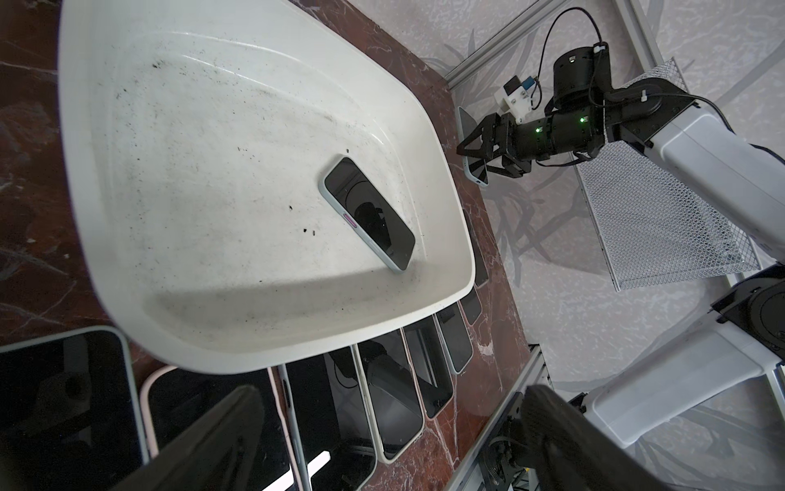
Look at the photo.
[request] What's the distance from my viewpoint to the phone near <347, 190>? Measure in cm. Number only.
[reply] 32.8
[request] Q: lateral offset of the phone near <347, 190> from the end effector's fingertips. Measure in cm. Number only. Positive means right.
[reply] -5.1
